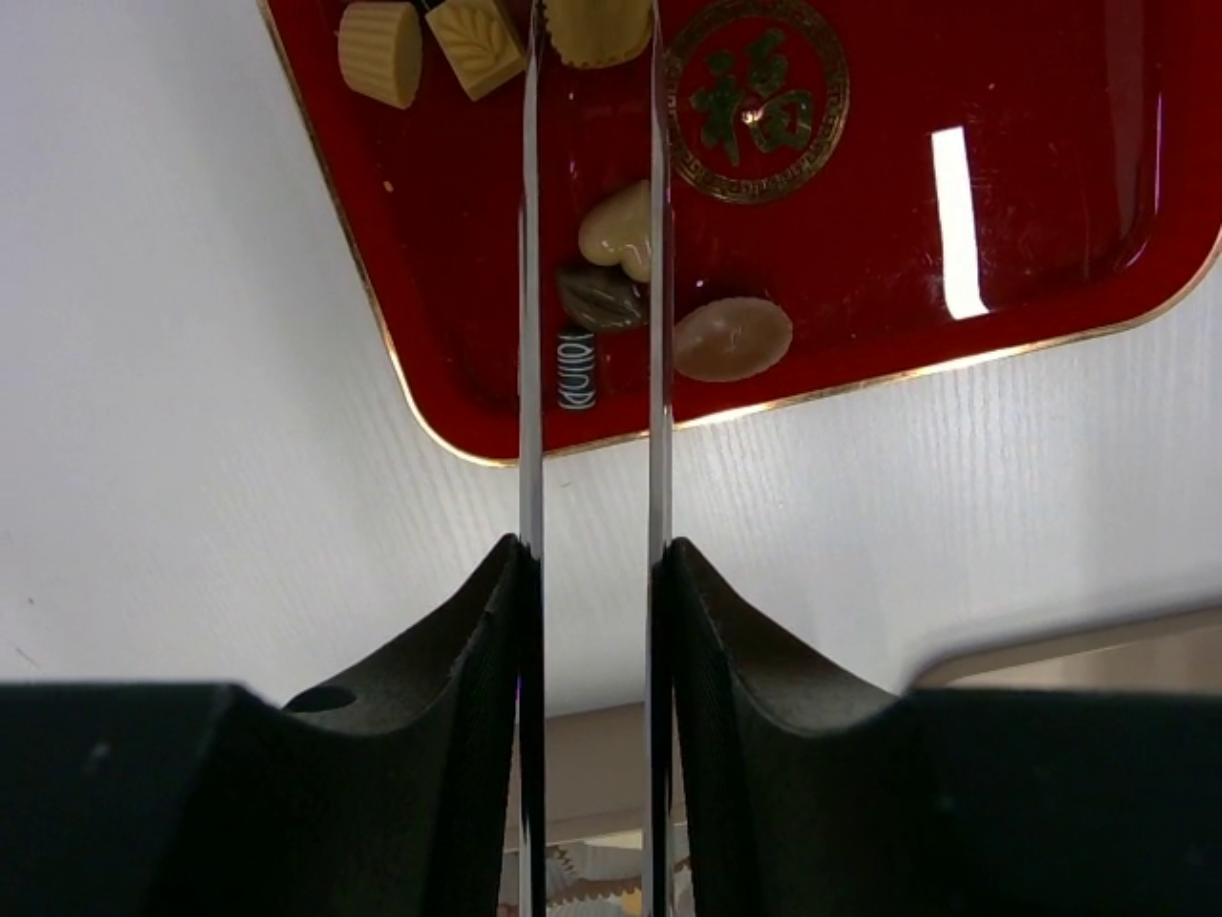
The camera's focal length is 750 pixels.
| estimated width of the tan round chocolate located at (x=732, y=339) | 0.024 metres |
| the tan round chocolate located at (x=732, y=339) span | 0.034 metres |
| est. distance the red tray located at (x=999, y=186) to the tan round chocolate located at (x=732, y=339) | 0.089 metres |
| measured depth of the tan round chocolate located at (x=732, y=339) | 0.221 metres |
